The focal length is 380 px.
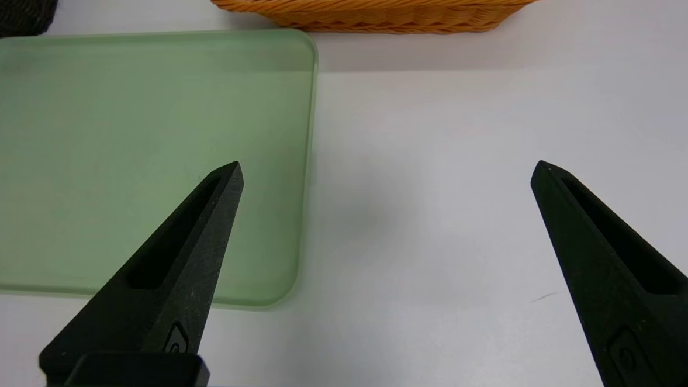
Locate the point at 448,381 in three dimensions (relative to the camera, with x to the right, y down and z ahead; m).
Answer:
(0.081, 0.147, 0.294)

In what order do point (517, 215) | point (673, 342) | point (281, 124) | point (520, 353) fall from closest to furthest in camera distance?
point (673, 342) → point (520, 353) → point (517, 215) → point (281, 124)

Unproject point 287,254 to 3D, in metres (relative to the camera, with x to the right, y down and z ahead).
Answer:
(-0.049, 0.053, 0.334)

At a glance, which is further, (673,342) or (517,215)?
(517,215)

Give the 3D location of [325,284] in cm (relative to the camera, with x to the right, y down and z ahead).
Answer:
(-1.6, 7.8, 32.5)

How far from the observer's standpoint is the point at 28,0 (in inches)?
16.08

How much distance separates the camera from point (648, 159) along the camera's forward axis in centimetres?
31.3

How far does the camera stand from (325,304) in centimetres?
32.1

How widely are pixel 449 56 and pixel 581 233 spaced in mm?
310

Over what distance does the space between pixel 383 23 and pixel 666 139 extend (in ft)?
0.879

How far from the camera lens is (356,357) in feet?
1.008

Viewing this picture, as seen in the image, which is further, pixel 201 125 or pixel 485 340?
pixel 201 125

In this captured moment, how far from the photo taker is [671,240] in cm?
29.6

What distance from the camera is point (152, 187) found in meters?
0.367

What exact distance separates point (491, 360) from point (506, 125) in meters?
0.199

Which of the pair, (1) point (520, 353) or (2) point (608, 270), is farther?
(1) point (520, 353)

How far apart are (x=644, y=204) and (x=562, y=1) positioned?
0.208 metres

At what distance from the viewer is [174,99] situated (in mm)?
388

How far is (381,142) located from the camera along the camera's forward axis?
0.349m

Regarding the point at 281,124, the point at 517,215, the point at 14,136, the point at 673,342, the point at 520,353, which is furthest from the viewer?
the point at 14,136

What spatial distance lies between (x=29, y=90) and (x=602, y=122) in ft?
1.899

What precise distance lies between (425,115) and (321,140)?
0.100m

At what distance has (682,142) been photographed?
31.3cm
